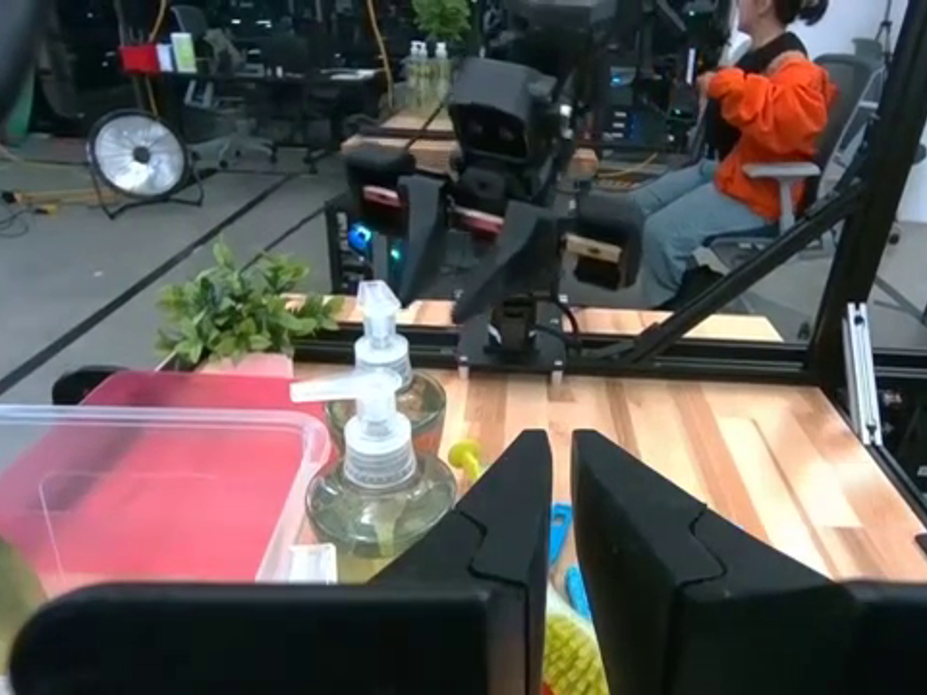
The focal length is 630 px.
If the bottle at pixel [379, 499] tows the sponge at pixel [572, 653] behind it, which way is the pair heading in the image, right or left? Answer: left
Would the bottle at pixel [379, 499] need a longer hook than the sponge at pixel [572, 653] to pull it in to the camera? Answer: no
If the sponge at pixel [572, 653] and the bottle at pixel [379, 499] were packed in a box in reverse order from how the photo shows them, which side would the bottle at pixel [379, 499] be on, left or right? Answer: right
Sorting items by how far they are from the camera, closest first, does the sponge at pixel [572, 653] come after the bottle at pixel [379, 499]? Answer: yes
